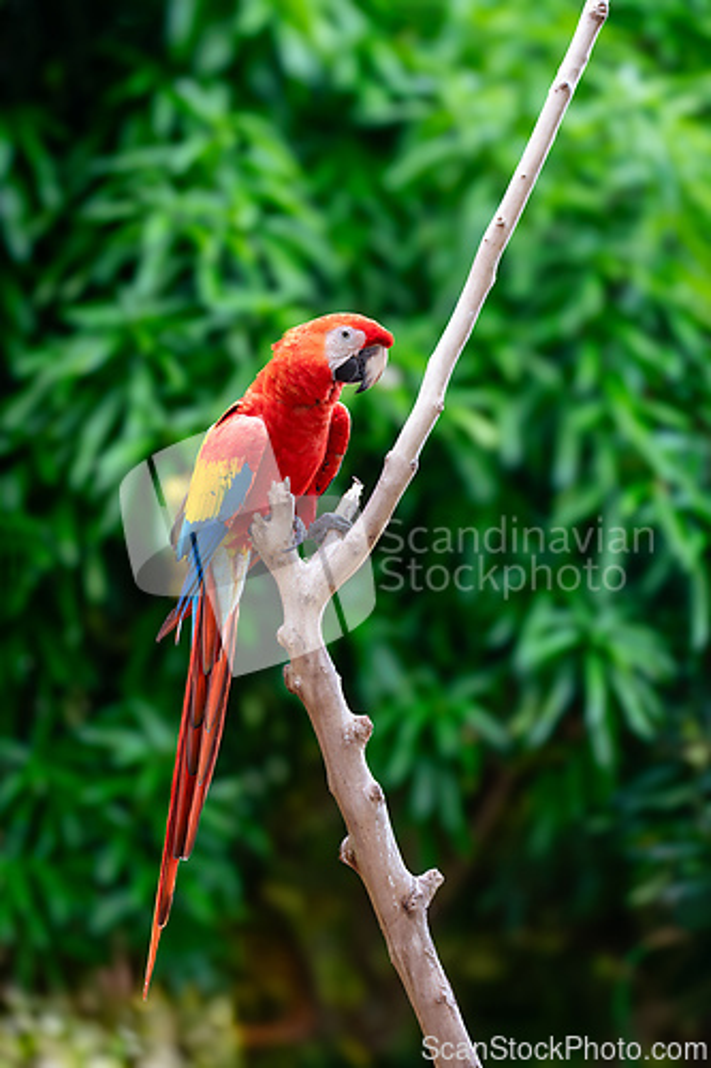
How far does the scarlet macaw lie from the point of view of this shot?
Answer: 1.75 meters.
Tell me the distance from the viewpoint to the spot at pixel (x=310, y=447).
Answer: 1.81 meters.
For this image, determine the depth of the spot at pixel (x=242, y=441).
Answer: 1.73 meters.
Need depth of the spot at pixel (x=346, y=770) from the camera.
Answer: 1.69 meters.
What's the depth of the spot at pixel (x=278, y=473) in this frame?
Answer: 1.79 meters.
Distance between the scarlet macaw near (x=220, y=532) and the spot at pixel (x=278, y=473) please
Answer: 0.10 meters.
